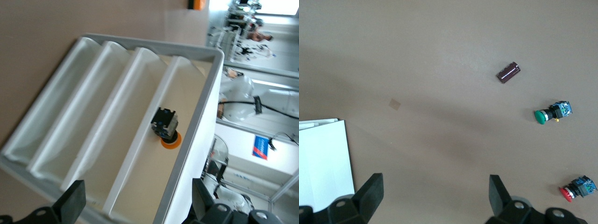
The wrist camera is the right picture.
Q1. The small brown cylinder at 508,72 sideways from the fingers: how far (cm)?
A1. 16.0 cm to the right

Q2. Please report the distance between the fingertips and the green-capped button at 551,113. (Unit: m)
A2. 0.394 m

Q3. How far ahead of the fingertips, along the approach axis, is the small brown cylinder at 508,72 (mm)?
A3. 296 mm

